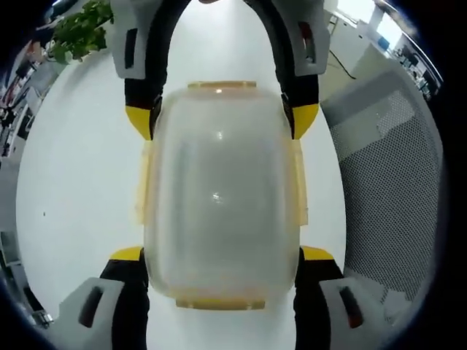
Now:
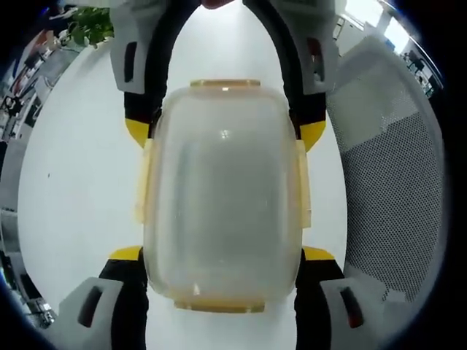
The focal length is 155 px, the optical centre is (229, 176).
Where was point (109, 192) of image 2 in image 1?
[110, 250]
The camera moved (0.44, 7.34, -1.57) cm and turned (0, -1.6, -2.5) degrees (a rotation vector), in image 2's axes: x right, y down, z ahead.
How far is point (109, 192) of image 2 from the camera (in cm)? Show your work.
In image 1: (110, 250)
Lens distortion: too large to triangulate
Depth by eye ≈ 17.0 cm
